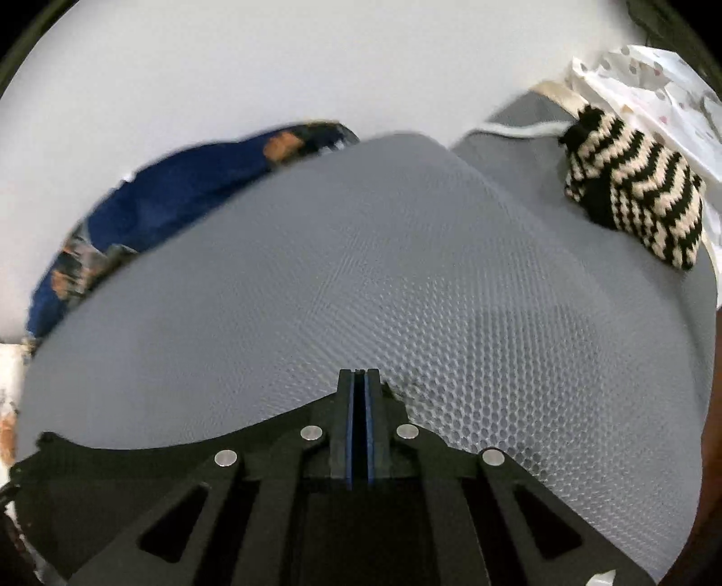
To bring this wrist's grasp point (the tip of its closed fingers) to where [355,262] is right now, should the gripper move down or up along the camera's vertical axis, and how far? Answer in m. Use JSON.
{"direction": "up", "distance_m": 0.071}

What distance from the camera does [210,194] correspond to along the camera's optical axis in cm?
33.7

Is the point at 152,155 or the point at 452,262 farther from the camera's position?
the point at 152,155

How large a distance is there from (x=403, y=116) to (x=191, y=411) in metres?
0.519

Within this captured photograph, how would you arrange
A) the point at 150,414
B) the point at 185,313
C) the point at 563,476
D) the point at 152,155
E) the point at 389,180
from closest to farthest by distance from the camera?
the point at 563,476
the point at 150,414
the point at 185,313
the point at 389,180
the point at 152,155

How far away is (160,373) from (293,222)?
0.658 ft

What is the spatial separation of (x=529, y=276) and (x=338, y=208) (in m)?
0.189

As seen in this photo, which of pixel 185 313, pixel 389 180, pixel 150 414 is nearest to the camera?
pixel 150 414

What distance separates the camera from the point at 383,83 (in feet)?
1.154

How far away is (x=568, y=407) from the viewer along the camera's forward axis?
0.118 meters

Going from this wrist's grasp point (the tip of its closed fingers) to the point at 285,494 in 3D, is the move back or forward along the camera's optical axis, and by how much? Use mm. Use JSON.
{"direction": "back", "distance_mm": 74}

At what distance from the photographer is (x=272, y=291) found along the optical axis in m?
0.223

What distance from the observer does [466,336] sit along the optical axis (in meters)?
0.161

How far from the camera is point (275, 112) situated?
0.352 m

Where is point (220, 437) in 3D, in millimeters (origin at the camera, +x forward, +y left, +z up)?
(126, 75, -71)

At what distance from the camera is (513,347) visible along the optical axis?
0.487 feet

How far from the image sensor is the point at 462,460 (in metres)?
0.069

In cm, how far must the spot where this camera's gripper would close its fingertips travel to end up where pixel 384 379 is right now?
3.2

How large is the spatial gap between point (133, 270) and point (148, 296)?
0.391 feet

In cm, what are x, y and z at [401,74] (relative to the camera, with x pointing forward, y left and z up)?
(34.2, -7.1, 38.8)

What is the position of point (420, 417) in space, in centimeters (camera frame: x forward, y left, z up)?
(13.9, -3.3, -6.0)

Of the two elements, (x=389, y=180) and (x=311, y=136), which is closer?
(x=389, y=180)

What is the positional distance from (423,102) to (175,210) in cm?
44.8

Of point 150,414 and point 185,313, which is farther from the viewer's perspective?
point 185,313

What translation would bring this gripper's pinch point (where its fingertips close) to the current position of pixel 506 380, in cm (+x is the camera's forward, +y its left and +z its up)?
(0.9, -8.3, -0.6)

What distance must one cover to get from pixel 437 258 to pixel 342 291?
0.076m

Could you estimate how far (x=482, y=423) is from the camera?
0.129 metres
